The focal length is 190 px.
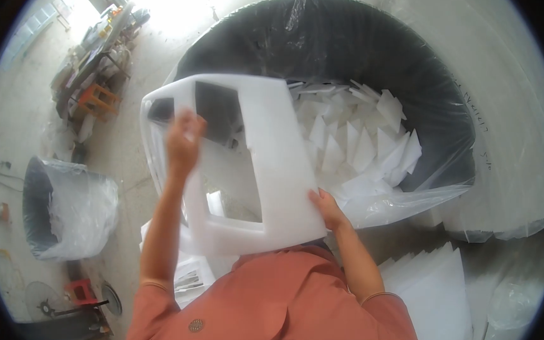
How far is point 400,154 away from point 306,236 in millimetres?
658

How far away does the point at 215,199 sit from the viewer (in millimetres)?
1295

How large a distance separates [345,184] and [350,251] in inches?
17.35

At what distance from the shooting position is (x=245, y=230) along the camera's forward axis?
1.393 feet

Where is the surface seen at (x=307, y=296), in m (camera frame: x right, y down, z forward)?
(0.052, 0.182, 0.234)

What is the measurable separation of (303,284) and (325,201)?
0.244m

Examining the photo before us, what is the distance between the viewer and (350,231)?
17.20 inches

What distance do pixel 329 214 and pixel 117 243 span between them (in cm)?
205.7

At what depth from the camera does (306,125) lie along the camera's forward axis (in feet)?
2.997

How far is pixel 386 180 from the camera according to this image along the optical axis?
82.7cm

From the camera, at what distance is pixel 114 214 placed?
4.678ft

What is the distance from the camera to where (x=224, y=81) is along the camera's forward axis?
0.532 m

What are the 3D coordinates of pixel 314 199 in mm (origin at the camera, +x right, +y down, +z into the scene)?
(105, 71, 465)

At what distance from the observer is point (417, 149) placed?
699 millimetres

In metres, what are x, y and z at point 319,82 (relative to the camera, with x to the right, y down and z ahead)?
(0.281, -0.521, 1.042)

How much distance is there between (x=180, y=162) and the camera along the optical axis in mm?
319

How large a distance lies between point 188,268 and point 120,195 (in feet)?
4.191
